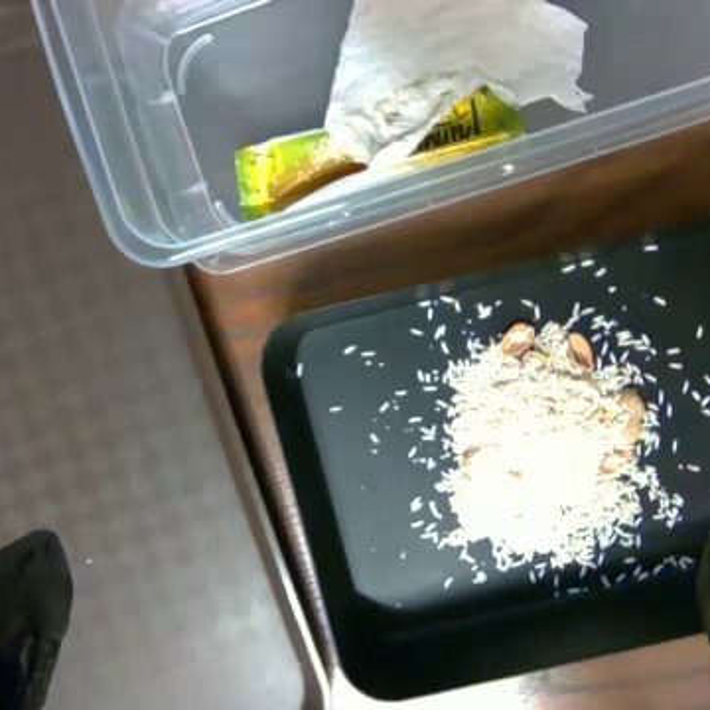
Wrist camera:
Q1. how much do we shift the wrist sideways to center the fingers on the rice scraps @ [545, 444]
(Unit: inches) Round it. Say it as you would aloud.
A1. right three inches

Q2. State whether the green wrapper @ [338, 166] appears left or right of the gripper.
A2. left

Q3. you need to point at the green wrapper @ [338, 166] - up or down in your camera picture?
A3. up

Q4. How far must the end effector move forward until its tips are level with the rice scraps @ [545, 444]? (Unit: inches) Round it. Say it as you would aloud.
A4. eight inches

